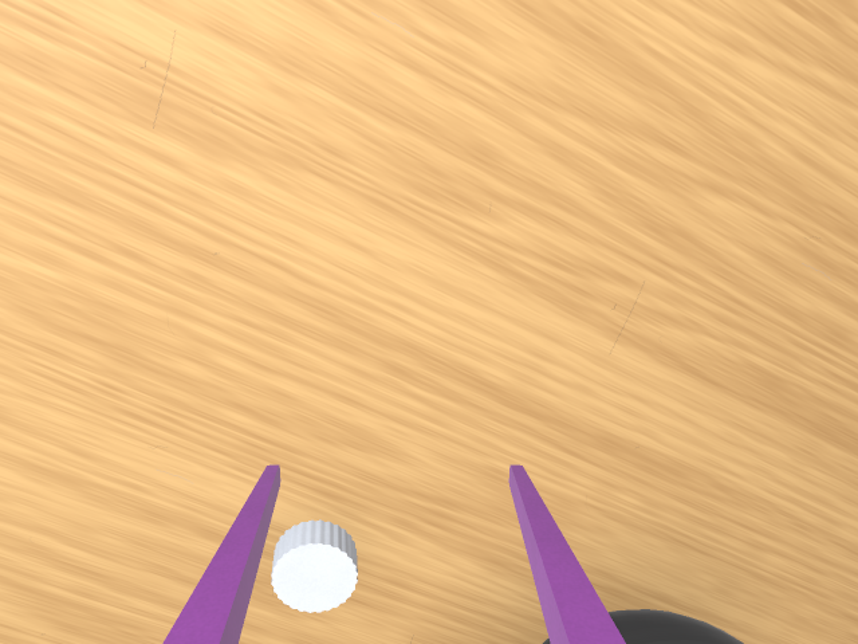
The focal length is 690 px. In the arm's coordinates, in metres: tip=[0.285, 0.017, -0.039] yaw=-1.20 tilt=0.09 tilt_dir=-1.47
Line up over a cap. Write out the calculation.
Cap: pixel (314, 566)
Going straight down, the gripper lands at: (382, 391)
Gap right in the picture ≈ -0.024 m
Gap up in the picture ≈ -0.058 m
Picture right, in the arm's axes = (cos(yaw), sin(yaw)) = (cos(-1.20), sin(-1.20)) = (0.362, -0.932)
Picture up, in the arm's axes = (-sin(yaw), cos(yaw)) = (0.932, 0.362)
Move = gap right · picture right + gap up · picture up = -0.024 · (0.362, -0.932) + (-0.058) · (0.932, 0.362) = (-0.063, 0.001) m
Target = tip + move = (0.285, 0.017) + (-0.063, 0.001) = (0.222, 0.018) m
Length of the move = √((-0.063)² + 0.001²) = 0.063 m
Already lined up (within 0.02 m)? 0.063 ≥ 0.02, so no
